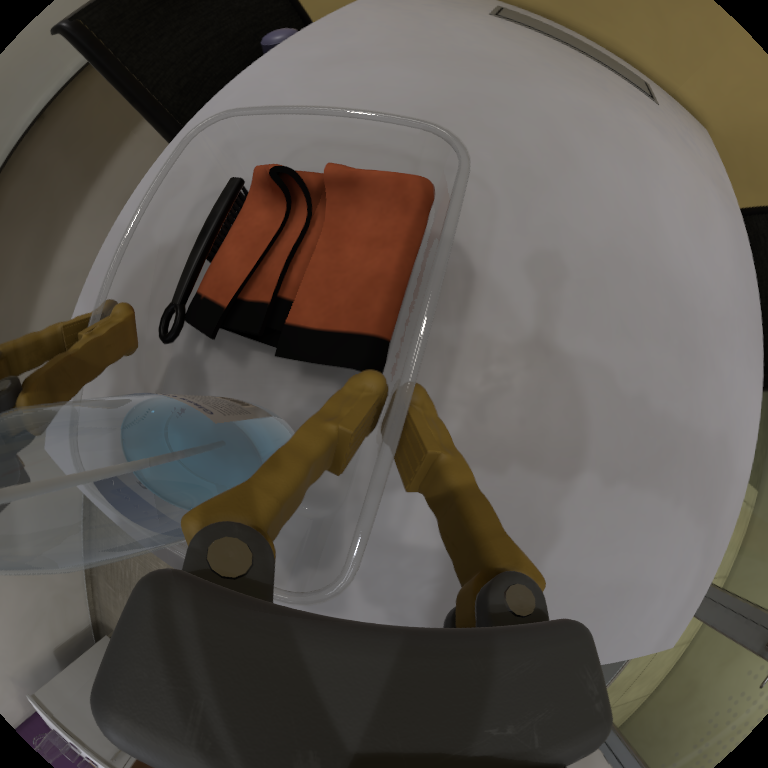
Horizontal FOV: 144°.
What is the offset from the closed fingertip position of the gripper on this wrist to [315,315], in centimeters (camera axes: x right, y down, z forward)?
(-3.9, -4.7, 3.2)

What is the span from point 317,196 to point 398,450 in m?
0.174

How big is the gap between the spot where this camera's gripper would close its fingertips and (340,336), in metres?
0.050

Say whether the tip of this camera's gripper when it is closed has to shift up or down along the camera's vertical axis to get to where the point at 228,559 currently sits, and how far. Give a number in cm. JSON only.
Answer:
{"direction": "down", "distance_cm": 2.5}

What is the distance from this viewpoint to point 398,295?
0.535 ft

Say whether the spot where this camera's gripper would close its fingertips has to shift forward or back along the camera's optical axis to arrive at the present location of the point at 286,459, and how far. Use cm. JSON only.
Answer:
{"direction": "back", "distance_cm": 5.9}

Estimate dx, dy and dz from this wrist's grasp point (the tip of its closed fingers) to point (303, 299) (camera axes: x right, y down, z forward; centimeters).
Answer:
(-4.7, -5.7, 3.2)

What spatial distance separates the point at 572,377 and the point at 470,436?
9.3 cm

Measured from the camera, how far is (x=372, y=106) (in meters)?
0.213

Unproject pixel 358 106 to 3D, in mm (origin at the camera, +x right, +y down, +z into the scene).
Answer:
(-25, -275, 213)

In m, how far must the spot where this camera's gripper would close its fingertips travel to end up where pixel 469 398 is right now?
0.083

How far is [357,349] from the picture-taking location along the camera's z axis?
0.159 metres

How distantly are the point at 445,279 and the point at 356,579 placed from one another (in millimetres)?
222

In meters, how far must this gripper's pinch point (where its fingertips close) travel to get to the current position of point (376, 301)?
0.059

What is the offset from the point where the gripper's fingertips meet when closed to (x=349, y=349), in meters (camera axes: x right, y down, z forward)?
(-0.019, -0.027, 0.025)

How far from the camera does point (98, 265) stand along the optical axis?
198 mm

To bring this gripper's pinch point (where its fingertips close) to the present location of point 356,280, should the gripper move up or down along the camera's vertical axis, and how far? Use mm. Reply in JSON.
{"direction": "up", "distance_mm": 67}

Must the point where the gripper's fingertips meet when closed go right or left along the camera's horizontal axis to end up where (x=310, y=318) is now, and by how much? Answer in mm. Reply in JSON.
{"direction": "left", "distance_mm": 42}

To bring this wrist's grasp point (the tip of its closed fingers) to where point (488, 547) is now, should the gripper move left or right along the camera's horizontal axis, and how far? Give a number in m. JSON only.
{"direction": "right", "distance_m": 0.028}

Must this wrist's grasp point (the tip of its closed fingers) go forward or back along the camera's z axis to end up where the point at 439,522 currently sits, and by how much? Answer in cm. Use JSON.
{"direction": "back", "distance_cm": 4.4}
